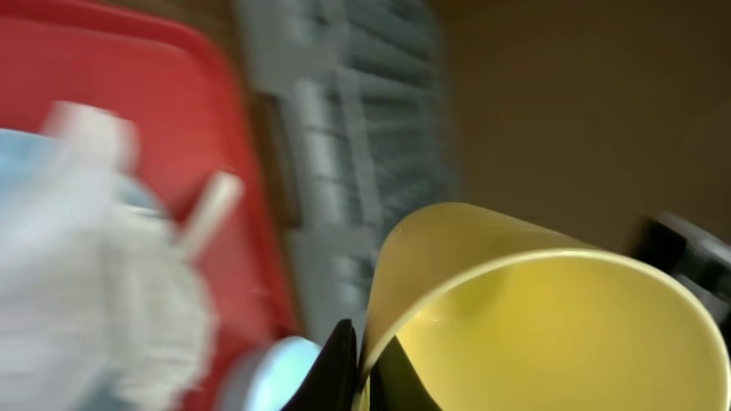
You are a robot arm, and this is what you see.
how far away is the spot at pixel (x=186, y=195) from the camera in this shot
29.7 cm

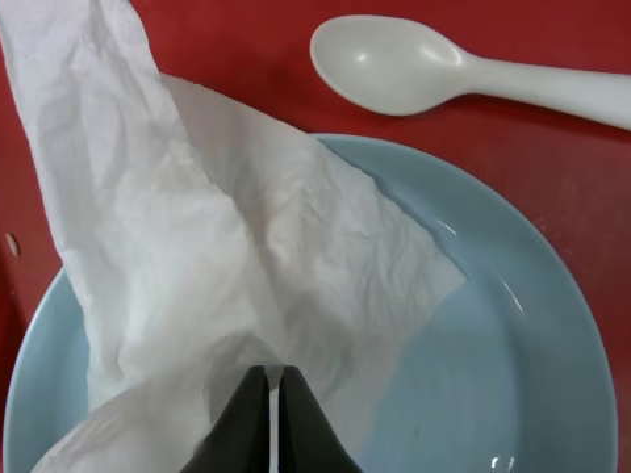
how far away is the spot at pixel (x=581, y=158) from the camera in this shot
16.5 cm

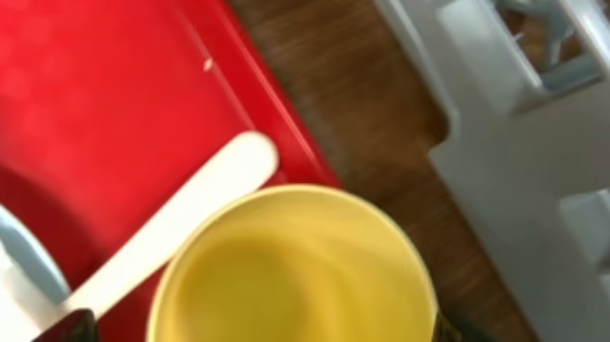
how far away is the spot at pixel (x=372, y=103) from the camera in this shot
25.0 cm

